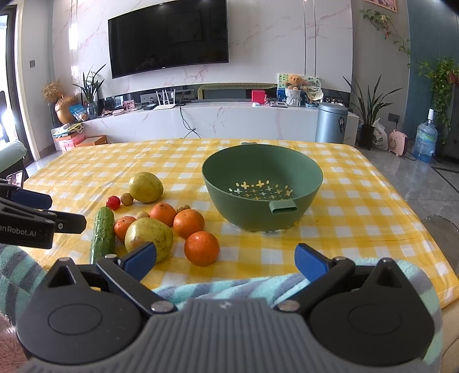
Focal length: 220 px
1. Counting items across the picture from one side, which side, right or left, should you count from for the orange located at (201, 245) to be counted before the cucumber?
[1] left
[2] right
[2] right
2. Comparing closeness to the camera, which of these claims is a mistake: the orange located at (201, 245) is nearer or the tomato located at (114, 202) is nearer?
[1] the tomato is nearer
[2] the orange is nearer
[1] the tomato is nearer
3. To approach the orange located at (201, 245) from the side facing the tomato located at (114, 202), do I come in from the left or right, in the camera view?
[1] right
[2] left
[2] left
